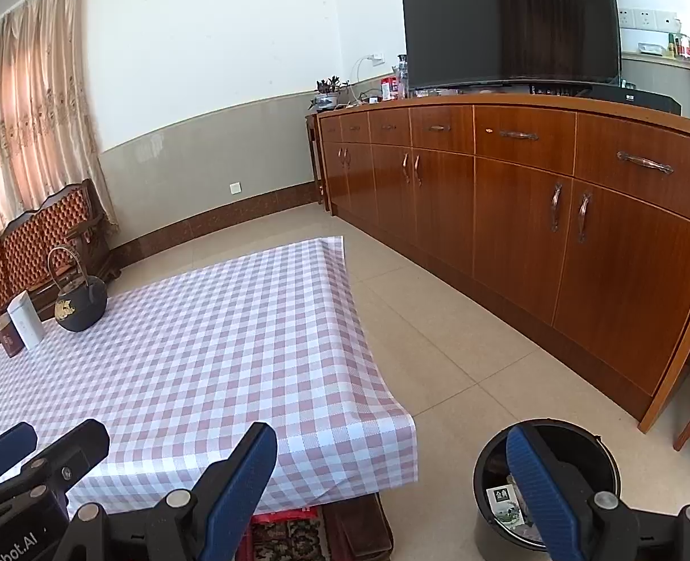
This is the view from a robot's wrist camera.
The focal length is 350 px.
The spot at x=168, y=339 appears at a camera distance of 50.7 cm.
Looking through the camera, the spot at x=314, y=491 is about 32.7 cm away.
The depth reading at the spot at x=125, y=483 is 29.0 cm.
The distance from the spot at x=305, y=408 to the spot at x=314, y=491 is 9.9 cm.
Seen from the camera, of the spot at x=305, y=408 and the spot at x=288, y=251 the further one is the spot at x=288, y=251.
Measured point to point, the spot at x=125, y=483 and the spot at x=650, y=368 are 103.4 cm apart.
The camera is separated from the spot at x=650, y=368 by 58.0 cm.
